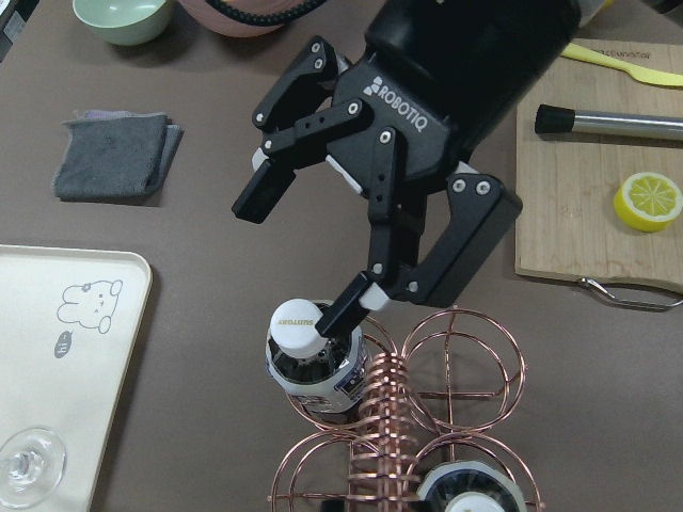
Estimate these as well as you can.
In this photo, of point (157,324) and point (275,67), the one closer to the camera is point (157,324).
The distance between the camera and point (607,233) comes out to 50.1 cm.
The distance between the camera and point (580,186) comes out to 52.7 cm.
Between point (666,322) and point (602,30), the one lying at greater depth is point (602,30).
From the viewpoint of this photo, point (633,208) is 48.8 cm away.
